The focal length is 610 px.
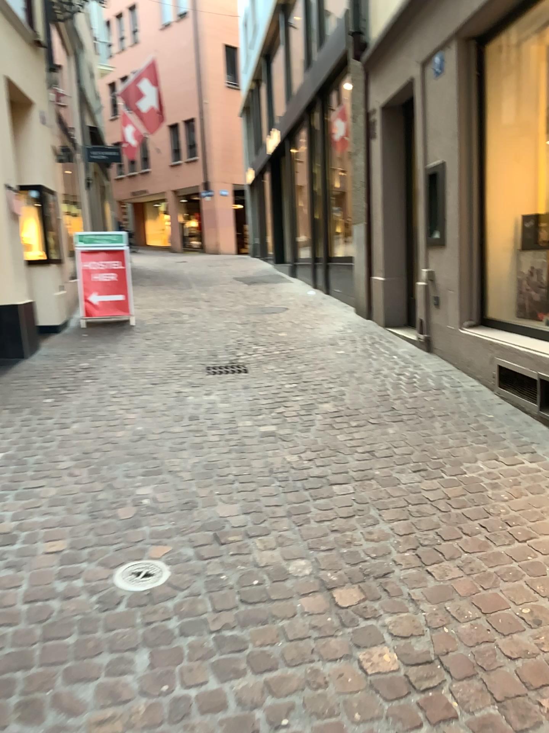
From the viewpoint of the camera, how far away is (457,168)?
457cm

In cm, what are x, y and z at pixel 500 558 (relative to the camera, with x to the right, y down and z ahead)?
(85, 75, 229)

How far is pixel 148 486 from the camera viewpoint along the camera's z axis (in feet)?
9.99

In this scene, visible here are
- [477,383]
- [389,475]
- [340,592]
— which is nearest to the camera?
[340,592]

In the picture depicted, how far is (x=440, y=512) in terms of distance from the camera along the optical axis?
8.73 ft

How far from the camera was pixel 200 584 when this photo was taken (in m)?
2.22

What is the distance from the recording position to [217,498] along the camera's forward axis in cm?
291

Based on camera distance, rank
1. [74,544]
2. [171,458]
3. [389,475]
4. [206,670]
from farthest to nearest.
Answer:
[171,458] > [389,475] > [74,544] > [206,670]

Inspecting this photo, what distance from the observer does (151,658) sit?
184cm

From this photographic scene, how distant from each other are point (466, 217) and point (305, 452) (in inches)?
92.6

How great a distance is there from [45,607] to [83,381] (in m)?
3.04

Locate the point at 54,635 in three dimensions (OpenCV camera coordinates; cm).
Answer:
(-70, 88, 194)

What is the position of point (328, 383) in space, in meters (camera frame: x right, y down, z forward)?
(0.43, 0.19, 4.72)

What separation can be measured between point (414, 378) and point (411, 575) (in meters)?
2.71

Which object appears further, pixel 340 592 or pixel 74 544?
pixel 74 544

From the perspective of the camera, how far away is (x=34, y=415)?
4.18 metres

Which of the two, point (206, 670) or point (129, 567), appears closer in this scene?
point (206, 670)

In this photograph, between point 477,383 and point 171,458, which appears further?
point 477,383

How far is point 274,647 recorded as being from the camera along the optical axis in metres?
1.89

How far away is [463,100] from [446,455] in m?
2.74

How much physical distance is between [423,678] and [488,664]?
0.68 ft

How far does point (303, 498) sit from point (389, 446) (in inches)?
30.4

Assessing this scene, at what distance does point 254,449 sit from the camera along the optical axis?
351 cm
